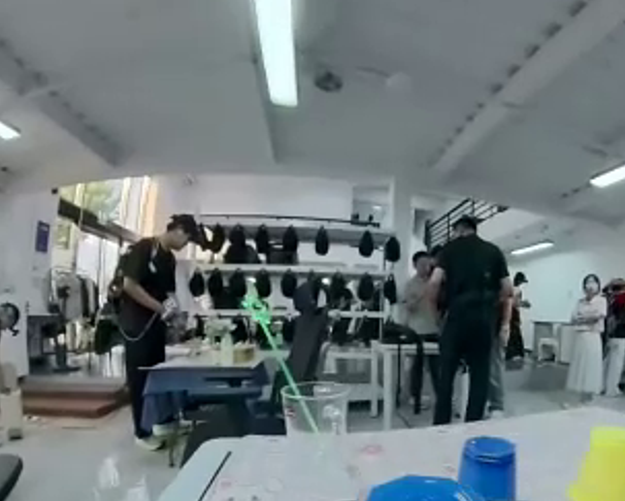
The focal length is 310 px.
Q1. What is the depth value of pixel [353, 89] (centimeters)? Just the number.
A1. 277.5

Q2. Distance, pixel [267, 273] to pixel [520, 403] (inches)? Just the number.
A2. 121.2

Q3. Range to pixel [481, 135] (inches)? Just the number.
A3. 108.5

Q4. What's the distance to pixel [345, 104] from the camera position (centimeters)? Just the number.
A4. 299.1

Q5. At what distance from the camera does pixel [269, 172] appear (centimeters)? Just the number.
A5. 391.4

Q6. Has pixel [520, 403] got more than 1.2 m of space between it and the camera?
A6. Yes.

